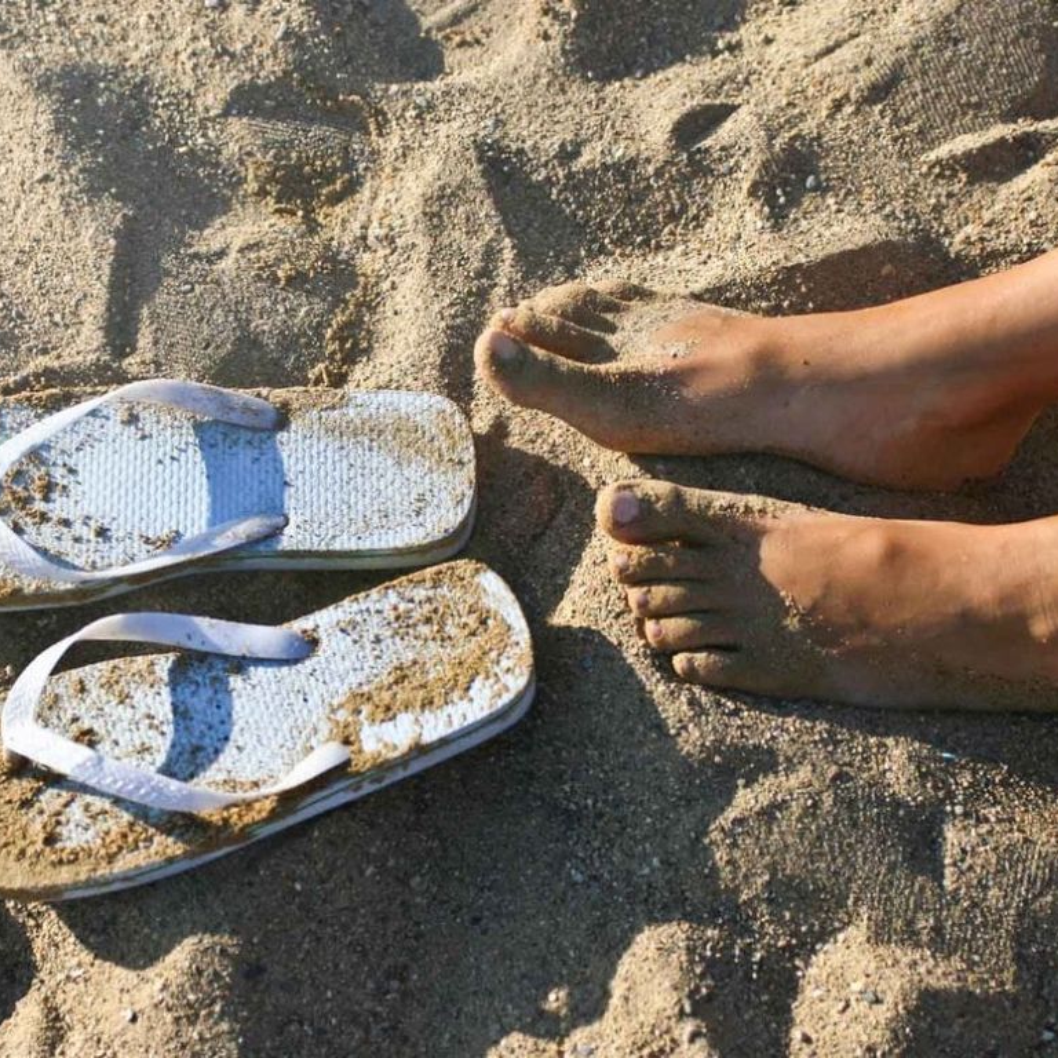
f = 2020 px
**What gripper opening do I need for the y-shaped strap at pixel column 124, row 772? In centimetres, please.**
7.7

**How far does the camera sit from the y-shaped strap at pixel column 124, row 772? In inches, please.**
31.3

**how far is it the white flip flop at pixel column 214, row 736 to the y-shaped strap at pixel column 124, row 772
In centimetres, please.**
4.3

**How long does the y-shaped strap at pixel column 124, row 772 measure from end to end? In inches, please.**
5.5

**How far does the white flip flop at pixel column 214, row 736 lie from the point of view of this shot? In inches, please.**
32.3

